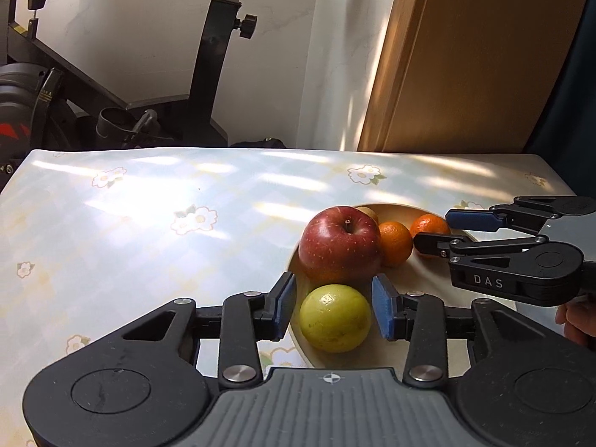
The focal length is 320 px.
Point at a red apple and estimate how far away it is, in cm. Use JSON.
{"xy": [339, 246], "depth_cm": 21.2}
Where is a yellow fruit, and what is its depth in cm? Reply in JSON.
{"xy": [334, 315], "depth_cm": 18.9}
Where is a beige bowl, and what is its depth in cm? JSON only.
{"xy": [421, 274], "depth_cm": 27.3}
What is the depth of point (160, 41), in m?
0.737
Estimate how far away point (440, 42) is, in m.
0.352
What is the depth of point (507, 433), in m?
0.038
